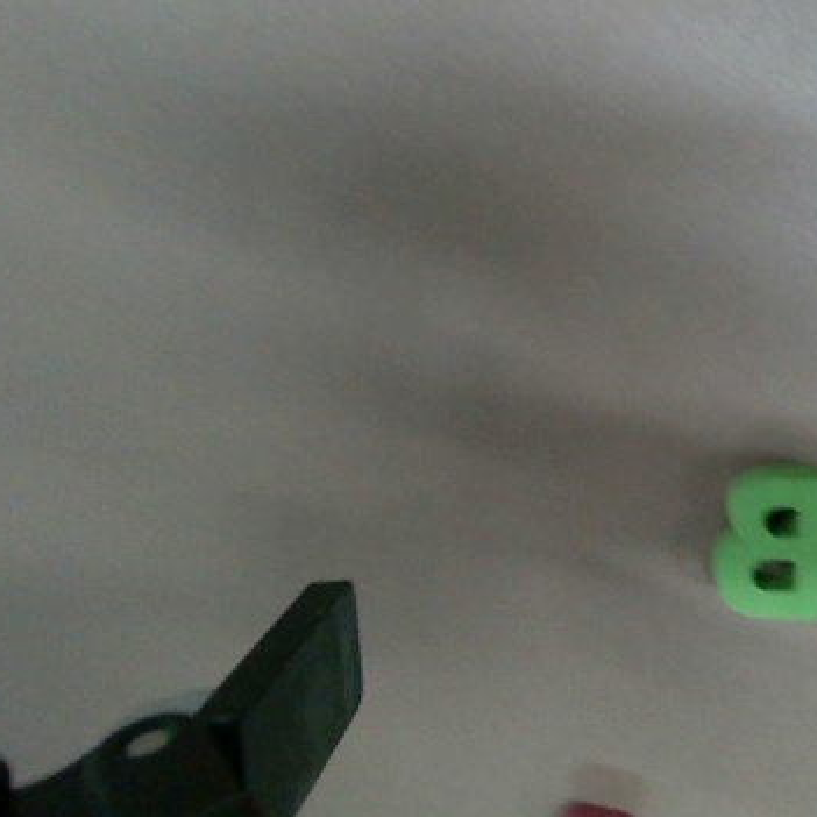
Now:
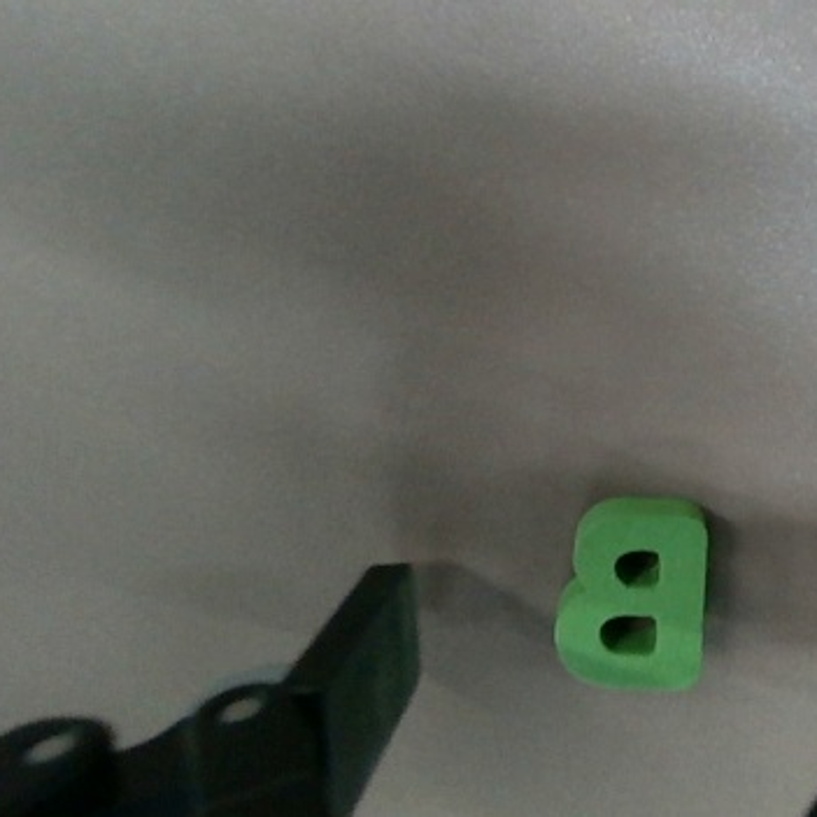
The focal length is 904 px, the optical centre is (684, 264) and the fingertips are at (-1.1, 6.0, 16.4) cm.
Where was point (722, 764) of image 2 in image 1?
out of view
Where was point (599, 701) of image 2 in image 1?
[750, 628]
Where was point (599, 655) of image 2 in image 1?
[750, 591]
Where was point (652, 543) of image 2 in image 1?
[793, 501]
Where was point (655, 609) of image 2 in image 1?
[796, 555]
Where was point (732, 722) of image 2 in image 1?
out of view
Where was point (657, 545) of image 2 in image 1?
[797, 503]
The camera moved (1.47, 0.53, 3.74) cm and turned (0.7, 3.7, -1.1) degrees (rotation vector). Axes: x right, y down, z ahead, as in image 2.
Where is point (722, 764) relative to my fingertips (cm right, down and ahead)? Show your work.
Match in image 1: out of view, so can't triangulate
Depth ≈ 16.0 cm
Right of the camera = (x − centre x) × depth / focal length = (722 − 684) × 16.0 / 904 = 0.7 cm
Down from the camera = (y − centre y) × depth / focal length = (764 − 264) × 16.0 / 904 = 8.8 cm
From the fingertips = (right, down, depth) − fingertips = (0.7, 8.8, 16.0) − (-1.1, 6.0, 16.4) = (1.8, 2.8, -0.4) cm
Is that point where the fingertips would close? no
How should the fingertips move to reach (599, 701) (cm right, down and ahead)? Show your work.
Match in image 1: (750, 628)
Lens distortion: small
Corrected for the turn = (750, 628) rotated by (-0.7, -3.7, 1.1) degrees = (685, 641)
Disparity in x = 685 − 599 = 86 px
Pixels from centre = 685 − 684 = 1 px
Depth = (focal length × move right − pixels from centre × move ahead) / disparity = (904 × 1.47 − 1 × 3.74) / 86 = (1328.88 − 3.74) / 86 = 1325.14 / 86 = 15.4 cm
Right of the camera = (x − centre x) × depth / focal length = (599 − 684) × 15.4 / 904 = -1.4 cm
Down from the camera = (y − centre y) × depth / focal length = (701 − 264) × 15.4 / 904 = 7.4 cm
From the fingertips = (right, down, depth) − fingertips = (-1.4, 7.4, 15.4) − (-1.1, 6.0, 16.4) = (-0.3, 1.4, -1.0) cm
Is that point where the fingertips would close? maybe
